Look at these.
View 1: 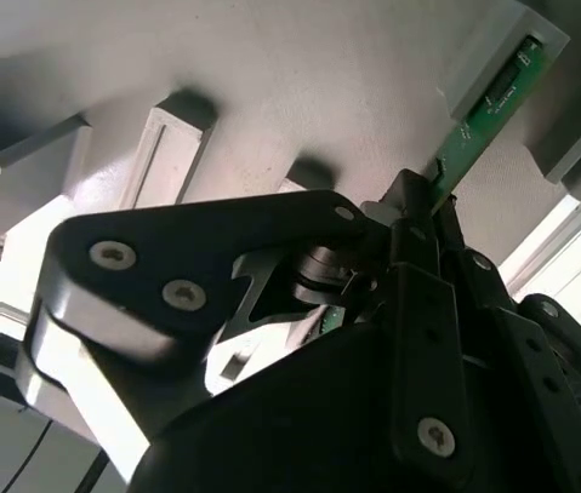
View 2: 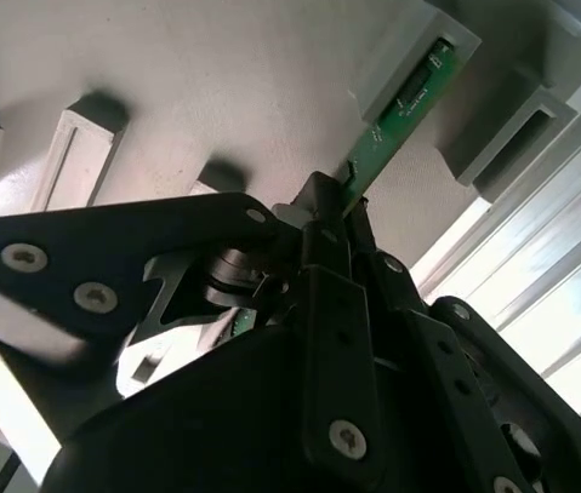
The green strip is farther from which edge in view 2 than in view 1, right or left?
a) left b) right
b
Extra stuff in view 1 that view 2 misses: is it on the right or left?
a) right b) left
b
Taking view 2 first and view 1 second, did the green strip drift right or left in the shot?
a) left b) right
b
